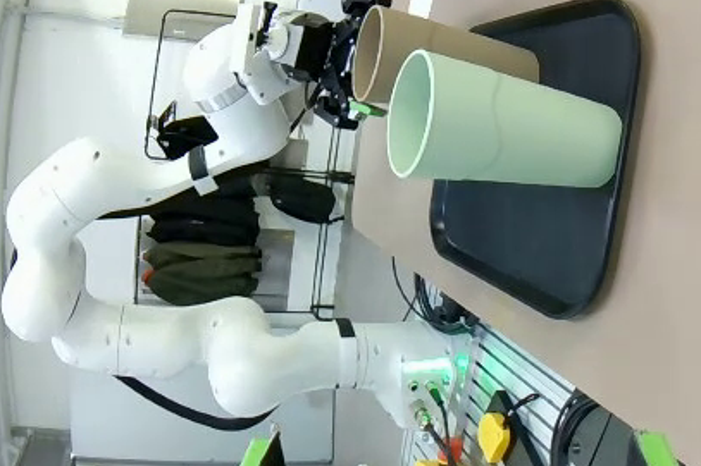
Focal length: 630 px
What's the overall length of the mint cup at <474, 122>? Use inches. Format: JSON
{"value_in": 6.9}
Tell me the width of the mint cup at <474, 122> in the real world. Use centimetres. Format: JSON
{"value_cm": 7.3}
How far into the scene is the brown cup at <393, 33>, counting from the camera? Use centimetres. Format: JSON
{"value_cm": 49.0}
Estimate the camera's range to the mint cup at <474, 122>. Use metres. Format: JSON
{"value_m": 0.387}
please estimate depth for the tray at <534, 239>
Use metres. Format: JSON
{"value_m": 0.557}
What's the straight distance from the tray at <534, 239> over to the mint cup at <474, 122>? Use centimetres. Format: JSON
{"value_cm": 19.3}
